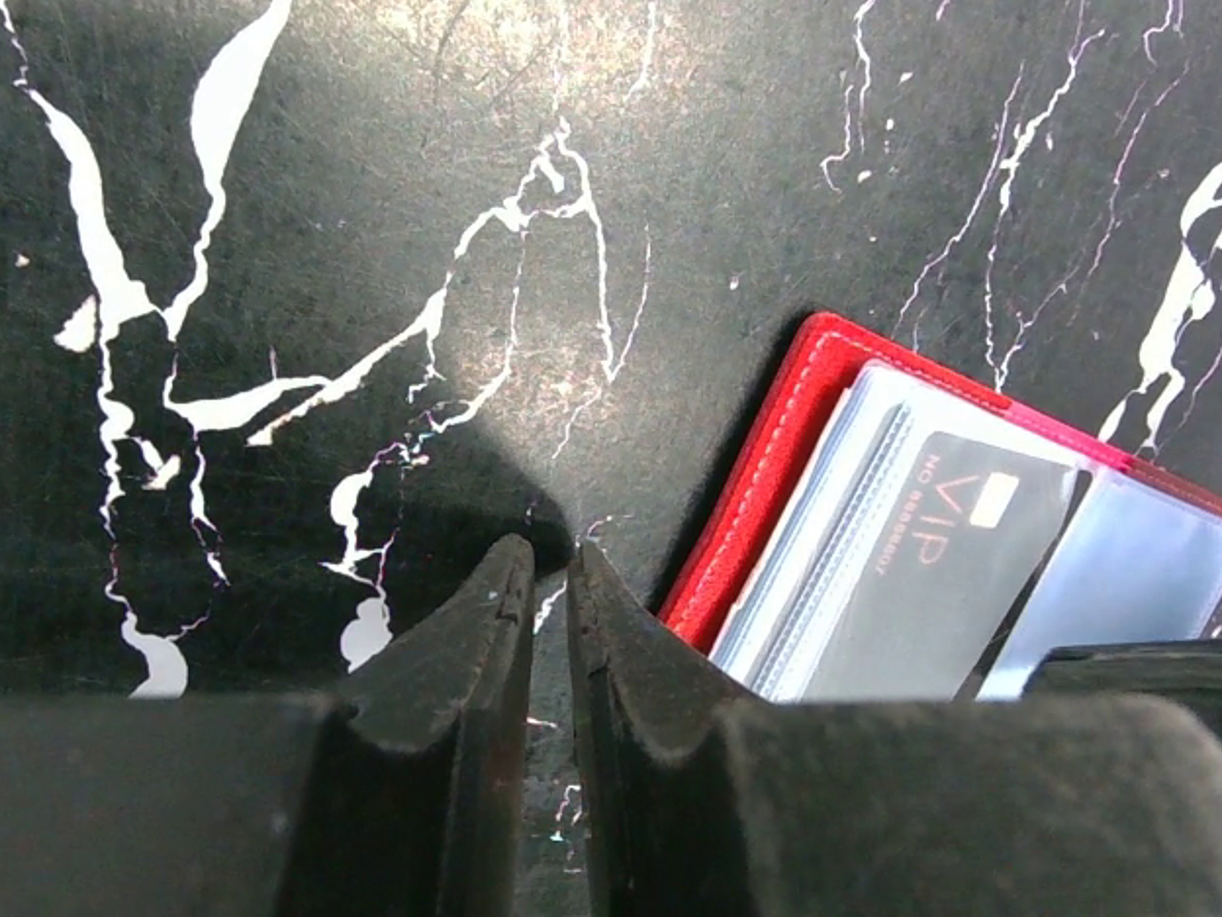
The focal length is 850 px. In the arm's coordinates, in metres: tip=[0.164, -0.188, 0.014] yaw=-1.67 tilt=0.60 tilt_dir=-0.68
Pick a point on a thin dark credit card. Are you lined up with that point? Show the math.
Thin dark credit card: pixel (980, 510)
Going straight down, the gripper lands at: (540, 549)
Gap right in the picture ≈ 0.090 m
Gap up in the picture ≈ -0.002 m
Picture right, in the arm's axes = (cos(yaw), sin(yaw)) = (cos(-1.67), sin(-1.67)) = (-0.099, -0.995)
Picture up, in the arm's axes = (-sin(yaw), cos(yaw)) = (0.995, -0.099)
Move = gap right × picture right + gap up × picture up = 0.090 × (-0.099, -0.995) + (-0.002) × (0.995, -0.099) = (-0.011, -0.089) m
New position = tip + move = (0.164, -0.188) + (-0.011, -0.089) = (0.153, -0.277) m
Distance to move = √((-0.011)² + (-0.089)²) = 0.090 m
Lined up (within 0.02 m)? 0.090 ≥ 0.02, so no
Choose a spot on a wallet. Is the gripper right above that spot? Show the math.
Wallet: pixel (939, 539)
Going straight down, the gripper lands at: (540, 549)
Gap right in the picture ≈ 0.079 m
Gap up in the picture ≈ -0.006 m
Picture right, in the arm's axes = (cos(yaw), sin(yaw)) = (cos(-1.67), sin(-1.67)) = (-0.099, -0.995)
Picture up, in the arm's axes = (-sin(yaw), cos(yaw)) = (0.995, -0.099)
Move = gap right × picture right + gap up × picture up = 0.079 × (-0.099, -0.995) + (-0.006) × (0.995, -0.099) = (-0.014, -0.078) m
New position = tip + move = (0.164, -0.188) + (-0.014, -0.078) = (0.150, -0.266) m
Distance to move = √((-0.014)² + (-0.078)²) = 0.079 m
Lined up (within 0.02 m)? 0.079 ≥ 0.02, so no
